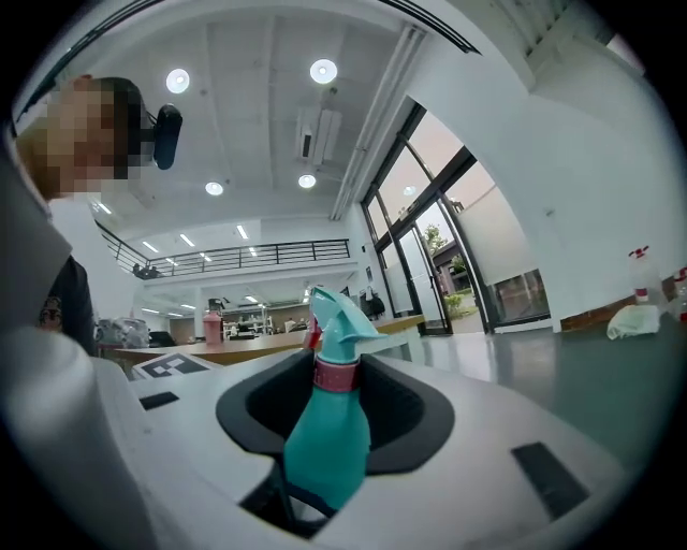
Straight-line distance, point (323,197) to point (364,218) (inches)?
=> 72.4in.
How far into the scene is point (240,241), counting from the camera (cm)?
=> 504.0cm.
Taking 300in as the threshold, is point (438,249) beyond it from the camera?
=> No.
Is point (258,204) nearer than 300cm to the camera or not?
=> No.
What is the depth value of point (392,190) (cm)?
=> 367.4cm.
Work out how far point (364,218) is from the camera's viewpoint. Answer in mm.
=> 4889mm.
